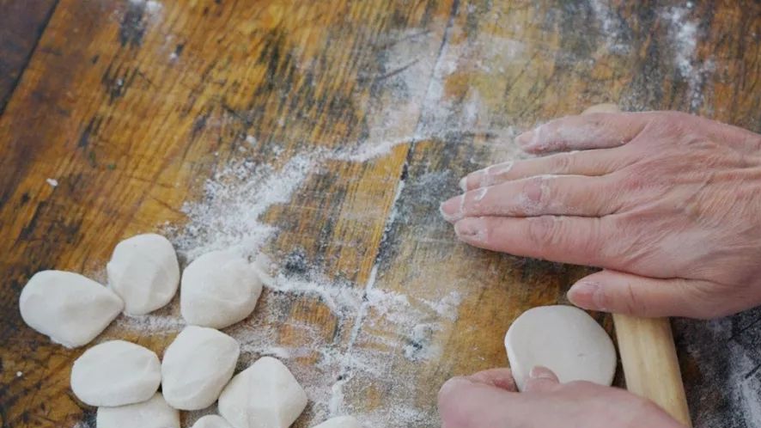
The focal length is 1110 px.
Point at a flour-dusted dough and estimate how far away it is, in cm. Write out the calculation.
Pixel: (560, 345)
Endpoints: (506, 335), (615, 357)
Span in pixels = √((615 − 506)² + (357 − 335)²) = 111 px
True span ≈ 5.1 cm
Depth = focal length × true span / span in pixels = 1110 × 5.1 / 111 = 51.0 cm
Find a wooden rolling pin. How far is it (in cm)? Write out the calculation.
Pixel: (648, 346)
Endpoints: (592, 107), (675, 418)
Span in pixels = √((675 − 592)² + (418 − 107)²) = 322 px
True span ≈ 14.4 cm
Depth = focal length × true span / span in pixels = 1110 × 14.4 / 322 = 49.6 cm
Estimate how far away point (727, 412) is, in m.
0.518
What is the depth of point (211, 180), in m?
0.551
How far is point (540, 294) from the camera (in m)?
0.536
